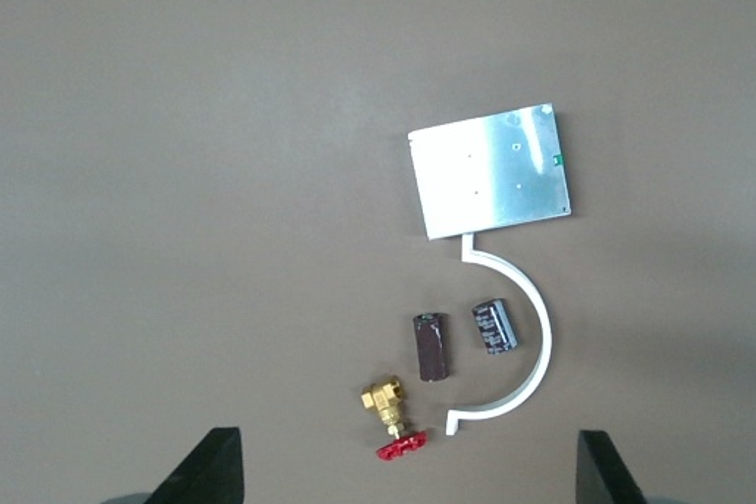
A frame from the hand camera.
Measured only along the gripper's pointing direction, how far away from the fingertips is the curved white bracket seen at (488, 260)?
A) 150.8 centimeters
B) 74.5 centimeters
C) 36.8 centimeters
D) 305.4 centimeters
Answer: C) 36.8 centimeters
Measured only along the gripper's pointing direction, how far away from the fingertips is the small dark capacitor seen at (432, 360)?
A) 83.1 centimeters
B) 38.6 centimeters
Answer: B) 38.6 centimeters
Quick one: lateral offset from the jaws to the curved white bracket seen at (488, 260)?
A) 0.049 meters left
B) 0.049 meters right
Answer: B) 0.049 meters right
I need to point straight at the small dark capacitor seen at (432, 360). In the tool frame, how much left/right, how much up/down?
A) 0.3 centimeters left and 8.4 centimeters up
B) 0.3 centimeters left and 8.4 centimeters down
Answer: B) 0.3 centimeters left and 8.4 centimeters down
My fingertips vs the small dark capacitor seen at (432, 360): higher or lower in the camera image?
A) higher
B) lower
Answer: B) lower
